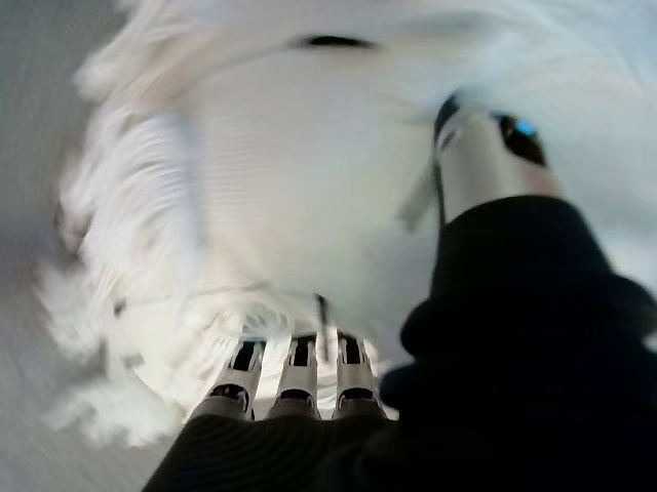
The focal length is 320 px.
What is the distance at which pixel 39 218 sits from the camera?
0.761 feet

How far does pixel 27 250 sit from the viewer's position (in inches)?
8.98

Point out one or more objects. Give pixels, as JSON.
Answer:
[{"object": "cushion", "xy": [297, 173]}]
